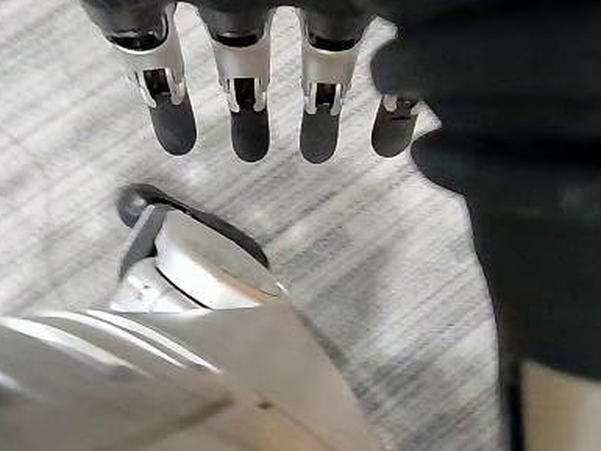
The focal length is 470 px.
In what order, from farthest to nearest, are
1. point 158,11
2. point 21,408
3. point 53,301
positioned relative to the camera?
point 53,301 → point 158,11 → point 21,408

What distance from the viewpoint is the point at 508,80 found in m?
0.050

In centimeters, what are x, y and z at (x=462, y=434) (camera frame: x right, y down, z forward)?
(20.0, 25.8, 59.1)

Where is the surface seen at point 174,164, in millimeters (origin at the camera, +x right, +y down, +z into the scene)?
(-142, -68, 525)

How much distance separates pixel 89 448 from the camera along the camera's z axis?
81mm

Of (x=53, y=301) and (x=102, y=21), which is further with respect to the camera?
(x=53, y=301)

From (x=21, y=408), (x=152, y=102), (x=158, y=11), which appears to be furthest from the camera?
(x=152, y=102)

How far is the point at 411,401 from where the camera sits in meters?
0.578

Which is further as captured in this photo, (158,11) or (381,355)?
(381,355)

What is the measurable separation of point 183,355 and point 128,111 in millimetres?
441

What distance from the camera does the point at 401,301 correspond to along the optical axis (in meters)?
0.574

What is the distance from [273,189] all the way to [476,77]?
49.7 centimetres

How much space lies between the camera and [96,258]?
1.683 ft

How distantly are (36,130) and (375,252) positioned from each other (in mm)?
404

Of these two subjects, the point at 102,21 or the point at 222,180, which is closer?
the point at 102,21

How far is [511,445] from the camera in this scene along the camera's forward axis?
65 mm

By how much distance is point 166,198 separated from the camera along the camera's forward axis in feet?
1.703

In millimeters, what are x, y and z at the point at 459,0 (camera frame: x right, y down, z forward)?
(17, -24, 52)

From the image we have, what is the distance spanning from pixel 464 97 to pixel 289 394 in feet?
0.429

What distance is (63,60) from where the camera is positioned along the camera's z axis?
19.91 inches

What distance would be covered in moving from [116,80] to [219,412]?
48.4 centimetres

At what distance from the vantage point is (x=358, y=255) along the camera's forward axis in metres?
0.564

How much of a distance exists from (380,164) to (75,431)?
0.514 metres
